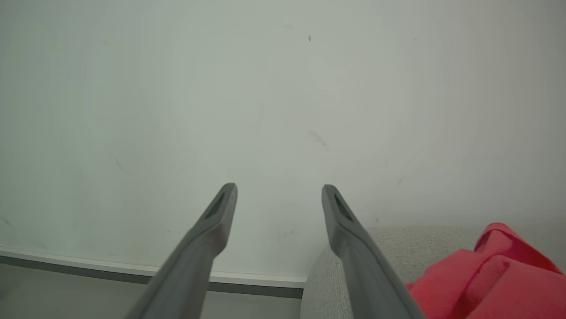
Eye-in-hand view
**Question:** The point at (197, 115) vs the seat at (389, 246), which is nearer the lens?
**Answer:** the seat at (389, 246)

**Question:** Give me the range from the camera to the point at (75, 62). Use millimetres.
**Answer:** ~391 mm

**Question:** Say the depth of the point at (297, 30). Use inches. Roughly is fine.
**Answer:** ~13 in

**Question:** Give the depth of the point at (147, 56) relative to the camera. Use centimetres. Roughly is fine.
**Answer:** ~38 cm

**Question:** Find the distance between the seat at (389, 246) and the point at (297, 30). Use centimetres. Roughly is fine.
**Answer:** ~36 cm

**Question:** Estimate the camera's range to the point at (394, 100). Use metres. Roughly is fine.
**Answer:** ~0.37 m

